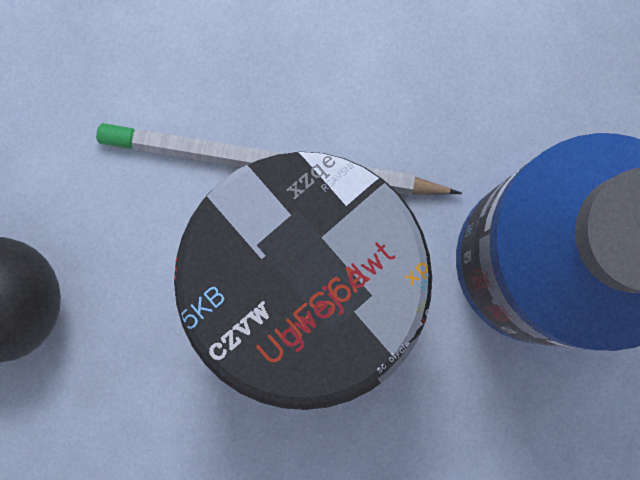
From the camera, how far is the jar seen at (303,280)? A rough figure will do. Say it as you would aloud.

twenty-nine centimetres

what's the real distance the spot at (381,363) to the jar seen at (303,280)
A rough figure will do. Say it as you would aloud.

three centimetres

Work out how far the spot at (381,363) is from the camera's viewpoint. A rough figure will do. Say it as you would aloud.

twenty-nine centimetres

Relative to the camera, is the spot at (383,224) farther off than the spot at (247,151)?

no

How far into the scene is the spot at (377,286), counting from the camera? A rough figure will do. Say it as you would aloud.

twenty-nine centimetres

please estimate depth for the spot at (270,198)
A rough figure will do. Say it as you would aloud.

twenty-nine centimetres

